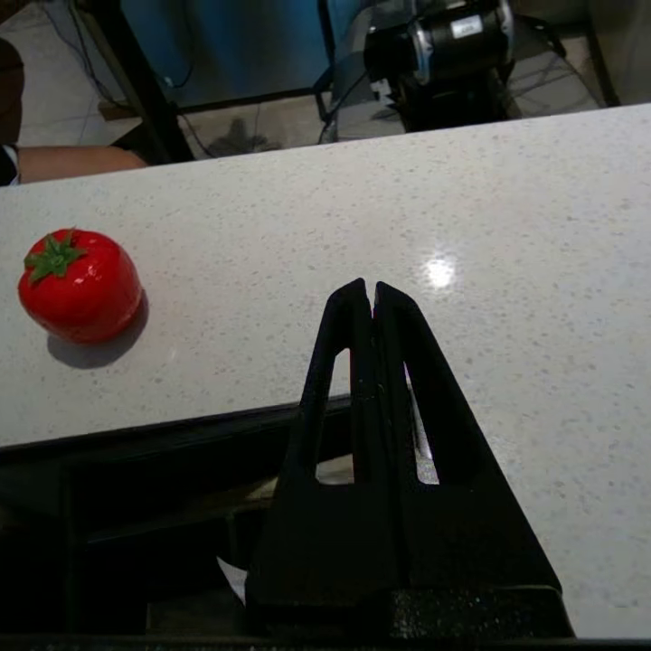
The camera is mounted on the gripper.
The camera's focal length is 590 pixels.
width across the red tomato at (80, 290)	7.8cm.
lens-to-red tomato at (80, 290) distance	37.3cm.
